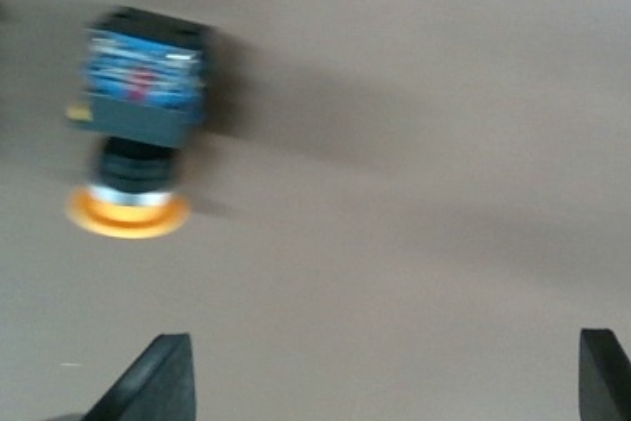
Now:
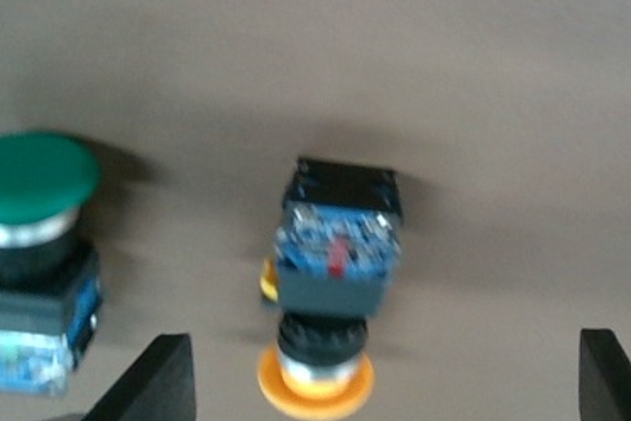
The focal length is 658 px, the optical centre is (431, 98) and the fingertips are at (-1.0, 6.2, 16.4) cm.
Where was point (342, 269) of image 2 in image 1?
[143, 95]
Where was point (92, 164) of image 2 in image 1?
out of view
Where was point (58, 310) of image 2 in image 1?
out of view
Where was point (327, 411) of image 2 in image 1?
[130, 232]
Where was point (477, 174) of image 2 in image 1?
[290, 40]
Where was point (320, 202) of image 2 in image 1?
[125, 33]
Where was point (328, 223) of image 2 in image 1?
[129, 51]
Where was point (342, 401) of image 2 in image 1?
[147, 226]
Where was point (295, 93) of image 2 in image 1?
out of view
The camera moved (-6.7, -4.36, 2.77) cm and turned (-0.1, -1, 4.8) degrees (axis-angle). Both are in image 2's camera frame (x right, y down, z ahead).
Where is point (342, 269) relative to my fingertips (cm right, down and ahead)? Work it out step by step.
Same point in image 1: (143, 95)
Lens distortion: small
Without the rotation = (143, 95) rotated by (0.1, 1, -4.8) degrees = (157, 117)
Shift in x = 157 - 342 = -185 px
Pixels from centre = 157 - 431 = -274 px
Depth = (focal length × move right - pixels from centre × move ahead) / shift = (658 × (-6.7) - (-274) × 2.77) / (-185) = (-4408.6 - (-758.98)) / (-185) = -3649.62 / (-185) = 19.7 cm
Right of the camera = (x - centre x) × depth / focal length = (342 - 431) × 19.7 / 658 = -2.7 cm
Down from the camera = (y - centre y) × depth / focal length = (269 - 98) × 19.7 / 658 = 5.1 cm
Offset = (right, down, depth) - fingertips = (-2.7, 5.1, 19.7) - (-1.0, 6.2, 16.4) = (-1.7, -1.1, 3.3) cm
Between the fingers? no
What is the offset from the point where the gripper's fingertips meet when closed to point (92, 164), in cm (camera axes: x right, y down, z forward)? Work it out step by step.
Same point in image 1: out of view, so can't triangulate
Depth by eye ≈ 19.5 cm
Right of the camera ≈ -10.2 cm
Down from the camera ≈ 2.0 cm
Offset = (right, down, depth) - fingertips = (-10.2, 2.0, 19.5) - (-1.0, 6.2, 16.4) = (-9.2, -4.2, 3.1) cm
Between the fingers? no
